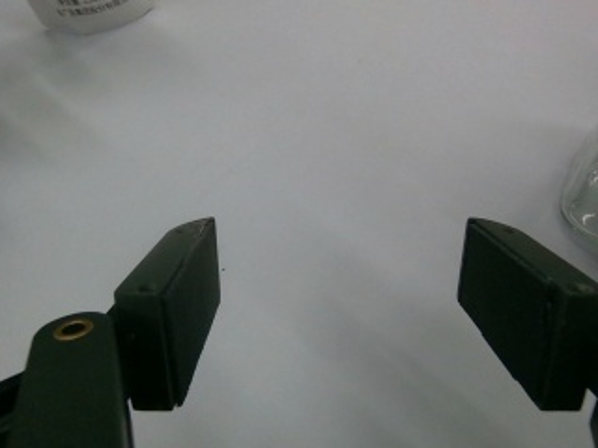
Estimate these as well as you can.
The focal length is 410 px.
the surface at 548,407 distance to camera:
2.8 inches.
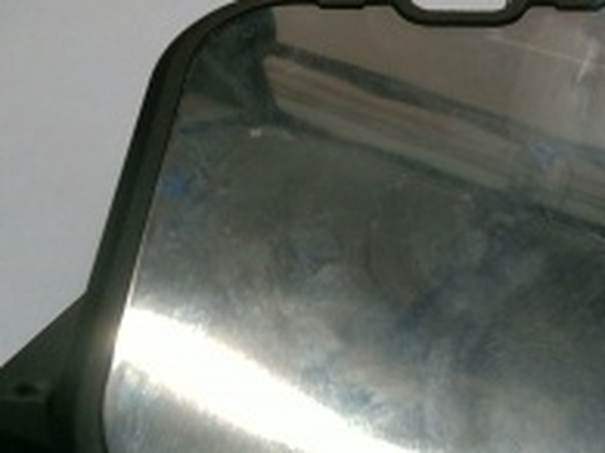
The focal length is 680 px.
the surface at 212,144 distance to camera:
3.7 inches.
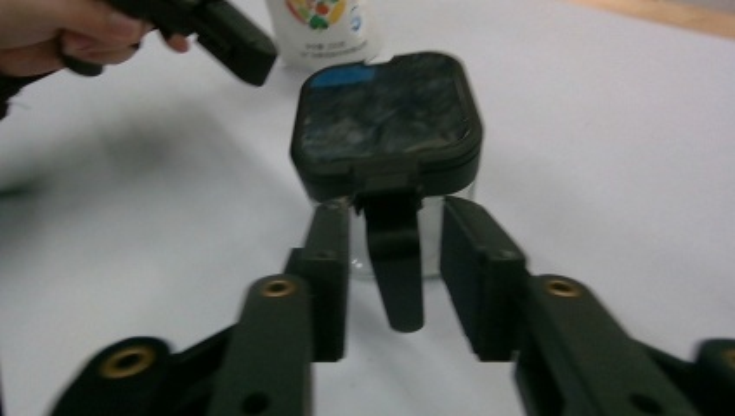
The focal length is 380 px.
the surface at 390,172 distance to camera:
4.0 inches.
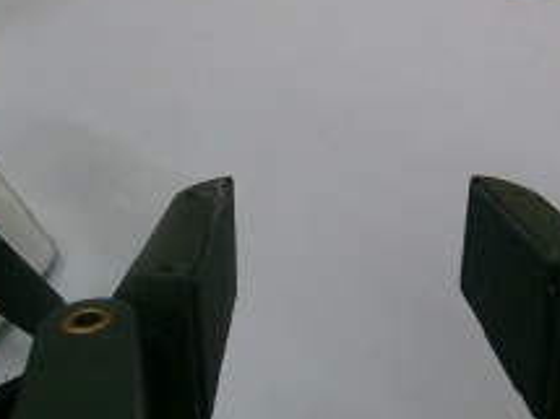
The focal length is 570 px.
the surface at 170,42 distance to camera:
12.9 inches.
